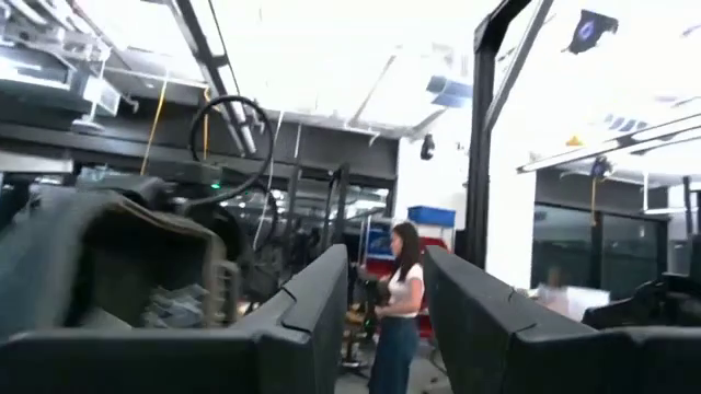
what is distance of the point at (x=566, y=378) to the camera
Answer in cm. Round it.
4 centimetres.
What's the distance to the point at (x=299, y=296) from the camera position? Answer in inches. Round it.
3 inches.
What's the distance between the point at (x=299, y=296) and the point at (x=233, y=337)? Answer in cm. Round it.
4 centimetres.
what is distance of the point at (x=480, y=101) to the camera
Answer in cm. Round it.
81 centimetres.
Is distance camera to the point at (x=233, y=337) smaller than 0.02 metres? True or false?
False.
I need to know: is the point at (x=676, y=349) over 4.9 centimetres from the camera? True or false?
False.
